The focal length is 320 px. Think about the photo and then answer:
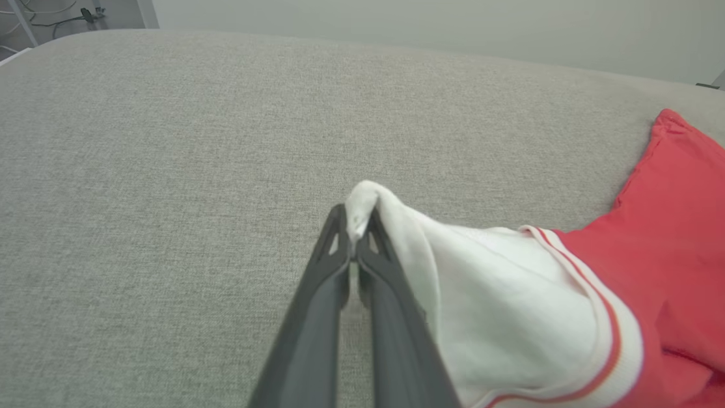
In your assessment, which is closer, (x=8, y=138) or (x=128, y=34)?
(x=8, y=138)

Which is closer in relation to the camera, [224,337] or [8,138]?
[224,337]

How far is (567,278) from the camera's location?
133 mm

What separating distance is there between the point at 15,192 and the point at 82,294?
9.4cm

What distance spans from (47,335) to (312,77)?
0.26 metres

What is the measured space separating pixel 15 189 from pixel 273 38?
11.33 inches

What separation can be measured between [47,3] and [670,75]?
2173 mm

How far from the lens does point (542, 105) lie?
314 millimetres

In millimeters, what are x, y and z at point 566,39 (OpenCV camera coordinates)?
(386, -313, 604)

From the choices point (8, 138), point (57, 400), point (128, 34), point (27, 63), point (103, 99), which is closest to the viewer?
point (57, 400)

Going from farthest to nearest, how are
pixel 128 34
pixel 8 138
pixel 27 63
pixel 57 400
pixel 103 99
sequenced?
pixel 128 34, pixel 27 63, pixel 103 99, pixel 8 138, pixel 57 400

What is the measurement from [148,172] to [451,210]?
0.641 ft

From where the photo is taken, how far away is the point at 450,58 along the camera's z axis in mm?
379

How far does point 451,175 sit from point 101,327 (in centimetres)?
21.8

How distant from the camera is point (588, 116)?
316mm

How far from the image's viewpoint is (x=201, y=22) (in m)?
0.56

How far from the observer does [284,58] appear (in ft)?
1.04

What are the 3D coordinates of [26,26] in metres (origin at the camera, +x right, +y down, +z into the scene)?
(-1.079, -0.571, 0.869)

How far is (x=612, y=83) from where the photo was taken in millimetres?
409

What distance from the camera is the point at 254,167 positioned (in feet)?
0.68

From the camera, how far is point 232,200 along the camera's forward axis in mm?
187

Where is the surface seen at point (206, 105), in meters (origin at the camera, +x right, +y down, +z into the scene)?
(-0.125, -0.080, 0.242)
